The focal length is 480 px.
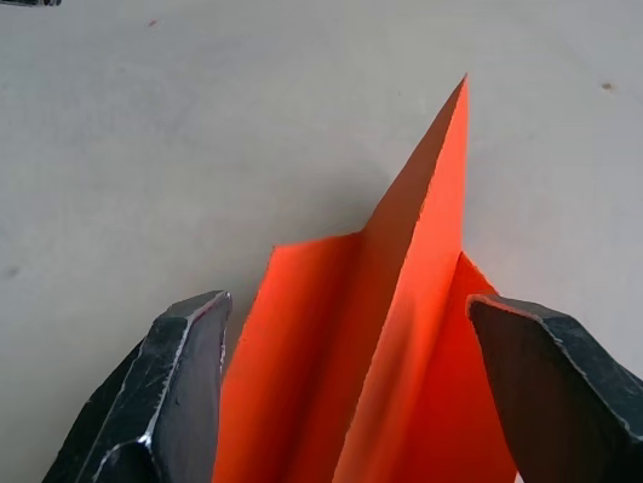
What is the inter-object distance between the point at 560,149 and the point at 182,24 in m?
0.160

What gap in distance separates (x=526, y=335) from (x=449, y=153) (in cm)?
6.1

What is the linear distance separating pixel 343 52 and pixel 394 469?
0.156m

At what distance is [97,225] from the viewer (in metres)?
0.153

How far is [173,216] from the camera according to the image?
155mm

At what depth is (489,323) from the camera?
0.095 m

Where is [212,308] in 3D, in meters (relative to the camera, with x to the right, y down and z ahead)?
(-0.020, 0.012, 0.087)

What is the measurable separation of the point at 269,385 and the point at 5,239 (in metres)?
0.106

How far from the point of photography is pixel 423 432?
0.099 metres

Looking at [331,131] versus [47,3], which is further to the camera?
[331,131]

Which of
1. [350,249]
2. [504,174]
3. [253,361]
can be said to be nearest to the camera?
[253,361]

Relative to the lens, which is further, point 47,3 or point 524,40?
point 524,40

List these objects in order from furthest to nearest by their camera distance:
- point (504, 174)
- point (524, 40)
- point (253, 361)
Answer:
1. point (524, 40)
2. point (504, 174)
3. point (253, 361)

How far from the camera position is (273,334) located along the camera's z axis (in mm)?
110

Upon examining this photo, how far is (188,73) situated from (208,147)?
0.040 metres

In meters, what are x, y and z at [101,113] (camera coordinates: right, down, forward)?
(-0.083, -0.049, 0.178)

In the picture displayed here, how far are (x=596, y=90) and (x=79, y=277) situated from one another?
0.634 feet

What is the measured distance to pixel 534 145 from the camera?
0.540ft

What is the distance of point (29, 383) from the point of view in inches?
5.01

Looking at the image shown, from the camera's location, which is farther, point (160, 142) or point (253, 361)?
point (160, 142)

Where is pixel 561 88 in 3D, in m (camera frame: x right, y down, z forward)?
(0.091, -0.058, 0.178)

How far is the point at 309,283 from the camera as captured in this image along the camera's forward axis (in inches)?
4.74

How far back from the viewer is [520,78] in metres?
0.181
